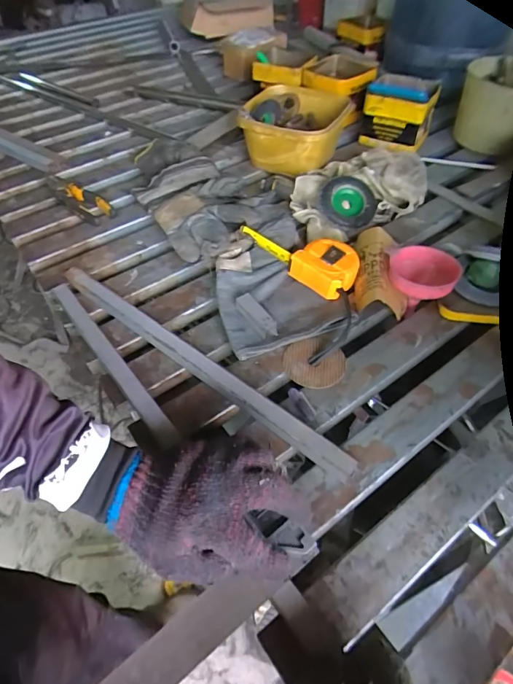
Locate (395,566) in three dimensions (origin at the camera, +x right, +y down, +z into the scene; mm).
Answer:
(118, 191, 355)

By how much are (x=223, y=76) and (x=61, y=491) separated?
1.066 meters

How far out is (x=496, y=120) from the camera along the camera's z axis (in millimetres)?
729

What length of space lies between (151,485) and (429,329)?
0.376 m

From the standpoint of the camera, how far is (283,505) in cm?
33.9

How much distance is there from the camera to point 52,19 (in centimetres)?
194.0

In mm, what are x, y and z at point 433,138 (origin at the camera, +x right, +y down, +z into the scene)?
(345, -396, 814)

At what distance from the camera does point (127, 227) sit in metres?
0.668

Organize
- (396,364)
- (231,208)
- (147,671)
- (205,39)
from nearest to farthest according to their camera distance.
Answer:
(147,671) → (396,364) → (231,208) → (205,39)

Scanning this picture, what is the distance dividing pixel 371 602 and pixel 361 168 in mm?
622

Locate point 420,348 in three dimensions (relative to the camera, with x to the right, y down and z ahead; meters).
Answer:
(0.193, 0.008, 0.494)

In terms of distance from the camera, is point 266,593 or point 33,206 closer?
point 266,593

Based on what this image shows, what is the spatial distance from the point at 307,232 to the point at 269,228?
3.46 inches

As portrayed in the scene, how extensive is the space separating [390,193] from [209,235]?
0.295 metres

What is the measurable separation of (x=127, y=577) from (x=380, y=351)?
39.09 inches

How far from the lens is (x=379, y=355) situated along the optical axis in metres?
0.493

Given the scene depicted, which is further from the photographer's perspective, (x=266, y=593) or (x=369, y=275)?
(x=369, y=275)

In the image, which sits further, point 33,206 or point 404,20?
point 404,20

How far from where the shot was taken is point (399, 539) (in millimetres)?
369

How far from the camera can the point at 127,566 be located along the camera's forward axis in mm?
1120

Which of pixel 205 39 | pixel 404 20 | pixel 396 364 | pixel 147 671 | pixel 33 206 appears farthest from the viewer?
pixel 205 39

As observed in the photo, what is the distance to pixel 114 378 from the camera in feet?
1.537

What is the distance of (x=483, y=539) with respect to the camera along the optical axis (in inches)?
14.51
